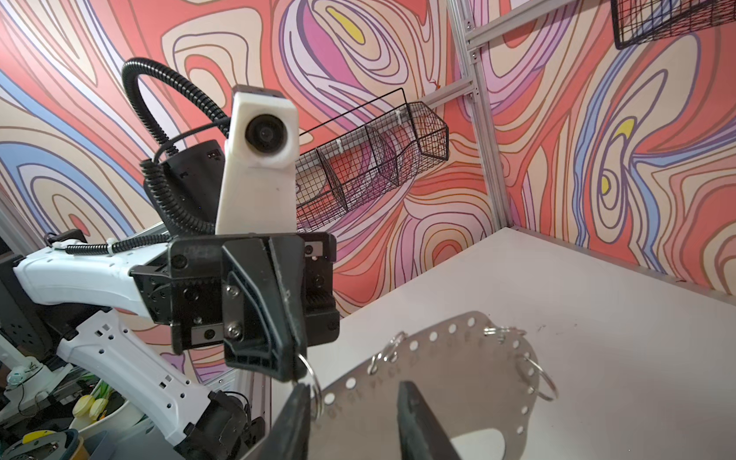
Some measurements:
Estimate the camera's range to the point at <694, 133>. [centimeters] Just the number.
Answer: 44.9
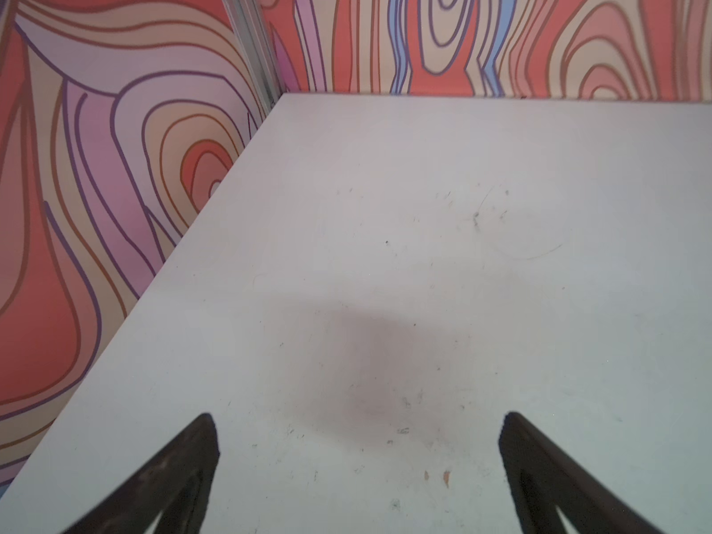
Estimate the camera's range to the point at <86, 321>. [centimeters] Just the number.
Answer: 30.7
